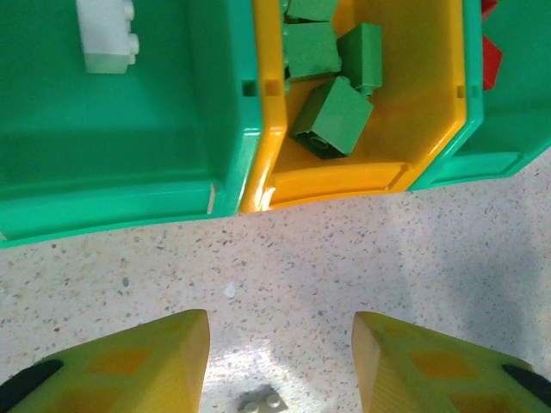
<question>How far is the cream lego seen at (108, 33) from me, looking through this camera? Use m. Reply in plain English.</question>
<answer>I'd say 0.151 m.</answer>
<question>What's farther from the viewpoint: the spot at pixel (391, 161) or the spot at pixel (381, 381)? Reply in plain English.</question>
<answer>The spot at pixel (391, 161), it's more distant.</answer>
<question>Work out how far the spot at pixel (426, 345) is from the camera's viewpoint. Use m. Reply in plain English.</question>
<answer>I'd estimate 0.069 m.</answer>
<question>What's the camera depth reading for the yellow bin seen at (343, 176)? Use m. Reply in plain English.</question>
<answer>0.196 m, roughly.</answer>
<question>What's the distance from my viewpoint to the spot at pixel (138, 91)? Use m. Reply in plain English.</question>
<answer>Around 0.185 m.</answer>
